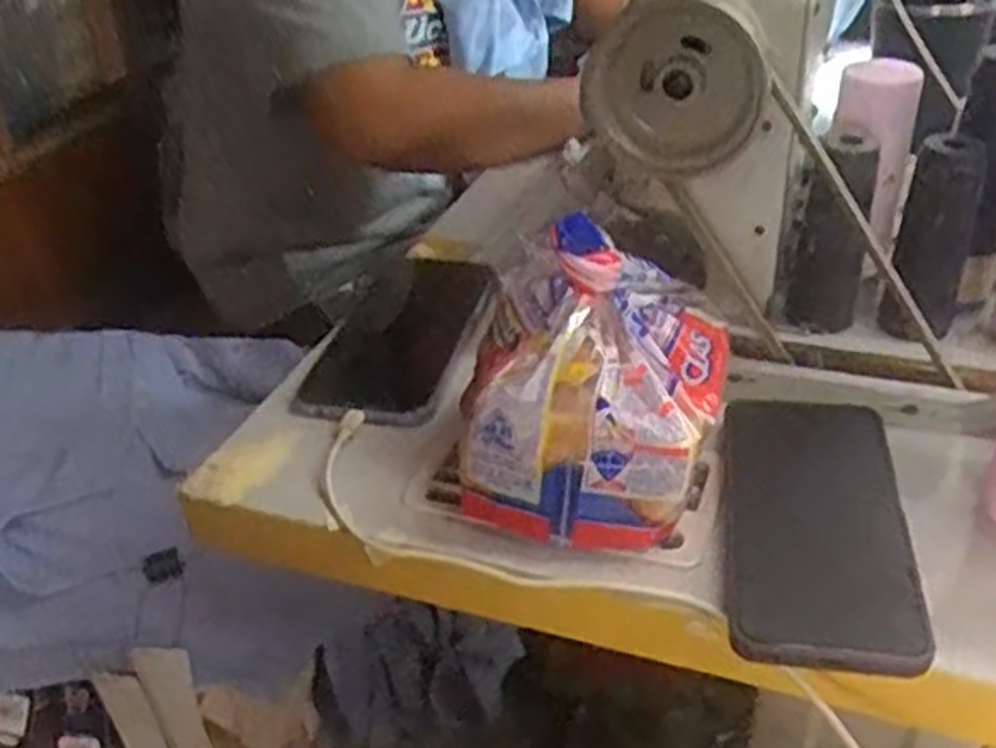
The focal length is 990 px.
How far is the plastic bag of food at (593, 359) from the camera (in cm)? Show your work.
Endpoints: (585, 213), (487, 525)
Physical size ≈ 15.4 cm
Apparent size = √((585 − 487)² + (525 − 213)²) = 327 px
Depth = focal length × physical size ÷ apparent size = 990 × 15.4 ÷ 327 = 46.6 cm
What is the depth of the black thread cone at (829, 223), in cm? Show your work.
Endpoints: (849, 134), (816, 332)
Physical size ≈ 11.9 cm
Apparent size = √((849 − 816)² + (332 − 134)²) = 201 px
Depth = focal length × physical size ÷ apparent size = 990 × 11.9 ÷ 201 = 58.6 cm
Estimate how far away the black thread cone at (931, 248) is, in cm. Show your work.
Endpoints: (961, 133), (909, 339)
Physical size ≈ 12.1 cm
Apparent size = √((961 − 909)² + (339 − 133)²) = 212 px
Depth = focal length × physical size ÷ apparent size = 990 × 12.1 ÷ 212 = 56.5 cm
